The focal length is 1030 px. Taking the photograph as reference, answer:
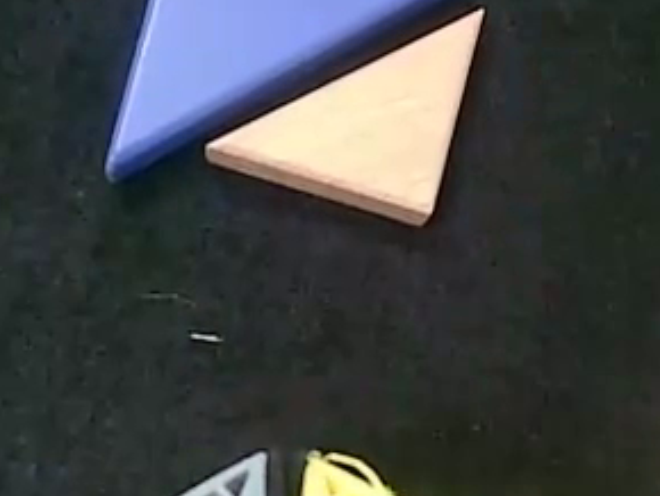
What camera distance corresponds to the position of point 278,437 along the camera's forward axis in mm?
156

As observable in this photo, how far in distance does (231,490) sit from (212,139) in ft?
0.199

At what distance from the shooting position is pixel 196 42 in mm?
162

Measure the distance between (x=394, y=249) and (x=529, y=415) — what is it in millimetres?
34

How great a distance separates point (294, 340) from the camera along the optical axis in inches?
6.30

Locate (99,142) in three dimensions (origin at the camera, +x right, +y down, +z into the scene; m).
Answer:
(-0.036, -0.016, 0.163)

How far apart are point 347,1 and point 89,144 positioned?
0.152 feet

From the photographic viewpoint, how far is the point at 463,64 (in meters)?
0.167

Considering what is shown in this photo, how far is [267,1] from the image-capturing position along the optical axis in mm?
165

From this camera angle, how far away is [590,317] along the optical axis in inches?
6.54

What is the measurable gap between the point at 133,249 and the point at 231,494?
0.164ft

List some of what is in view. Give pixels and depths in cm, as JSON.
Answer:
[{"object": "purple triangle", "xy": [258, 10], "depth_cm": 16.5}, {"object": "tan triangle", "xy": [360, 124], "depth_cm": 16.3}]

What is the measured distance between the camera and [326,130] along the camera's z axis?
162mm

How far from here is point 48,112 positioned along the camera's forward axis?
0.537ft

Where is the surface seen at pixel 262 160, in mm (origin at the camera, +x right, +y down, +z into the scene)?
(-10, -13, 160)
